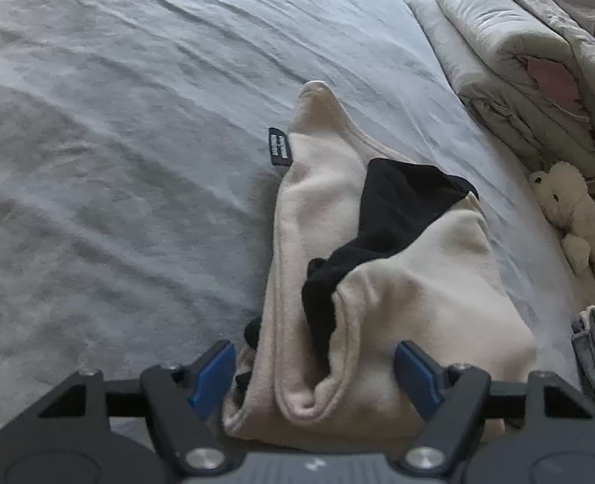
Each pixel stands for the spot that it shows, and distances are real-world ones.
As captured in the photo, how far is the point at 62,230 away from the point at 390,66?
46.3 cm

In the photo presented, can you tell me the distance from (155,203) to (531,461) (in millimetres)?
171

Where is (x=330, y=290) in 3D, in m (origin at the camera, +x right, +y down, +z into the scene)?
(0.013, 0.019, 0.148)

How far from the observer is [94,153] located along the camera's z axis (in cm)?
15.9

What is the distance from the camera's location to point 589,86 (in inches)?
20.14

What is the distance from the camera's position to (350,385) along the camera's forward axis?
0.423 feet

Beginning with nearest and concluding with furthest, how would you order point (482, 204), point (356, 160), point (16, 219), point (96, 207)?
point (16, 219)
point (96, 207)
point (356, 160)
point (482, 204)

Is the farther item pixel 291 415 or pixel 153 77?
pixel 153 77

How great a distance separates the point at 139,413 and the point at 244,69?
0.255m

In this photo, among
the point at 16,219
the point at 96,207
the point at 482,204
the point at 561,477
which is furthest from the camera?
the point at 482,204

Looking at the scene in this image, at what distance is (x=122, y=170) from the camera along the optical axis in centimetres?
16.5

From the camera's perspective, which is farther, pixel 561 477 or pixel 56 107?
pixel 56 107

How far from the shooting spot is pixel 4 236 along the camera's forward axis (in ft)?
0.385

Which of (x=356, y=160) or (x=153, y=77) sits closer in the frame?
(x=153, y=77)

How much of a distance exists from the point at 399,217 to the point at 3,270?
0.674 ft

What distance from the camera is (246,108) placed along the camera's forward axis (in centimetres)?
24.4

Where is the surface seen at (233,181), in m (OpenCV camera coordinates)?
(-0.035, -0.033, 0.203)

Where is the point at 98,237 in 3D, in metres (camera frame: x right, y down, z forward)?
(-0.084, -0.002, 0.143)

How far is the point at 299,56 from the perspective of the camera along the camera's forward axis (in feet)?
1.077

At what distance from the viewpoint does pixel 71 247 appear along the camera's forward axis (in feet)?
0.439

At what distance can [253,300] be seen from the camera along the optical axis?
171 mm

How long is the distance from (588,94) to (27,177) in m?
0.838

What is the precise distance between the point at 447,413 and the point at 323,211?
0.138 m
